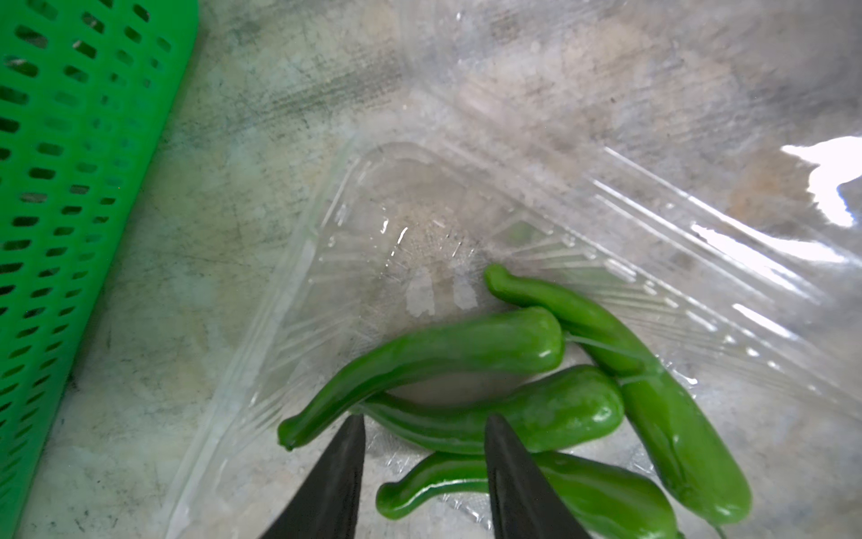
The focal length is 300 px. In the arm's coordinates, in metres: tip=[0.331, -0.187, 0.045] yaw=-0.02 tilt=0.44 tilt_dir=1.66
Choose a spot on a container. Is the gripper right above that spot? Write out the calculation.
Container: pixel (483, 171)
Going straight down, the gripper lands at: (431, 386)
Gap right in the image: about 0.022 m
Gap up in the image: about 0.084 m
Image right, in the arm's axes = (cos(yaw), sin(yaw)) = (cos(-0.02), sin(-0.02)) = (1.000, -0.020)
Image up, in the arm's axes = (-sin(yaw), cos(yaw)) = (0.020, 1.000)
Move = gap right * image right + gap up * image up = 0.022 * (1.000, -0.020) + 0.084 * (0.020, 1.000) = (0.024, 0.084) m
New position = tip + move = (0.331, -0.187) + (0.024, 0.084) = (0.355, -0.103) m
Length of the move = sqrt(0.024^2 + 0.084^2) = 0.087 m
Lined up (within 0.02 m)? 0.087 >= 0.02, so no
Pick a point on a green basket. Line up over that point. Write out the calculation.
Green basket: pixel (94, 59)
Going straight down, the gripper lands at: (431, 386)
Gap right in the image: about -0.103 m
Gap up in the image: about 0.110 m
Image right, in the arm's axes = (cos(yaw), sin(yaw)) = (cos(-0.02), sin(-0.02)) = (1.000, -0.020)
Image up, in the arm's axes = (-sin(yaw), cos(yaw)) = (0.020, 1.000)
Move = gap right * image right + gap up * image up = -0.103 * (1.000, -0.020) + 0.110 * (0.020, 1.000) = (-0.101, 0.112) m
New position = tip + move = (0.331, -0.187) + (-0.101, 0.112) = (0.230, -0.075) m
Length of the move = sqrt((-0.101)^2 + 0.112^2) = 0.151 m
Lined up before moving (within 0.02 m)? 0.151 >= 0.02, so no
